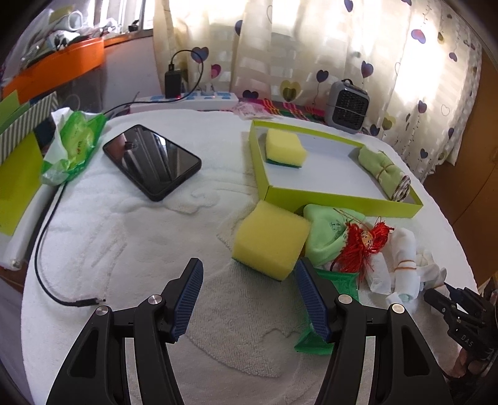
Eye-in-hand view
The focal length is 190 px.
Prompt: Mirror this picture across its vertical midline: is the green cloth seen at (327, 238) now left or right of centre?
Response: Left

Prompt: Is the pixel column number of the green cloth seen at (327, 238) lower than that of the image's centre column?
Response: No

